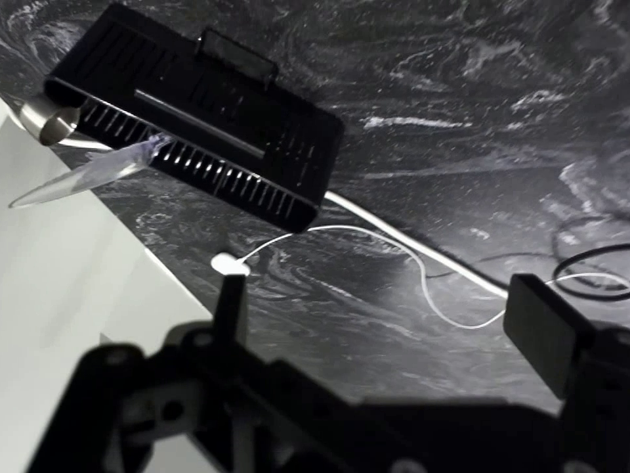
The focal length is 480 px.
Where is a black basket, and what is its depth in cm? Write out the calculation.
Position in the image: (151, 81)
Opposite edges: (74, 46), (331, 170)
Apparent span = √((331 − 74)² + (170 − 46)²) = 285 px
True span ≈ 25.2 cm
Distance from the camera = focal length × true span / apparent span = 480 × 25.2 / 285 = 42.4 cm
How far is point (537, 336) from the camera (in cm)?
14.0
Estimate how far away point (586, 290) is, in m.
0.615
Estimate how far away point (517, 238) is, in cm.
56.8
